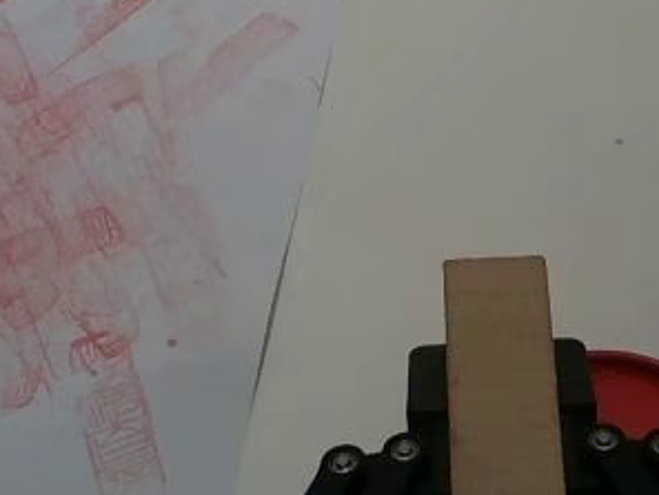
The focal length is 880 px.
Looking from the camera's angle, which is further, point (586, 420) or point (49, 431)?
point (49, 431)

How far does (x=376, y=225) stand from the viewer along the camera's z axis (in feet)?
0.688

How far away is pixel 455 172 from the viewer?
0.706ft

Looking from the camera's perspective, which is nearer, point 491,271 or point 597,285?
point 491,271

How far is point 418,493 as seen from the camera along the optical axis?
14.5 cm

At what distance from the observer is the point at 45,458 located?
190 mm

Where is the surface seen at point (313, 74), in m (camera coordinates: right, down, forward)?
(-0.004, -0.046, 0.233)

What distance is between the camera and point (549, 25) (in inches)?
9.31

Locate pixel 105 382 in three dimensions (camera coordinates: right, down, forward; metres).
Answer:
(-0.046, 0.028, 0.197)

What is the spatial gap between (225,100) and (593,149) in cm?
9.6

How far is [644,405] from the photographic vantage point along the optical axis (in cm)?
17.2

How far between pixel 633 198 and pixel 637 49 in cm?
5.0

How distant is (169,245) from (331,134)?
0.156ft

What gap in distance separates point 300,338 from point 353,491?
0.056 metres

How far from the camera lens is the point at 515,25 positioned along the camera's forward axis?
23.7cm

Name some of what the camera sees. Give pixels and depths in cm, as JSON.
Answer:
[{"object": "stamp", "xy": [498, 345], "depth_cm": 14.6}]

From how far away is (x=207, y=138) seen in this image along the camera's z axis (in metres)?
0.225
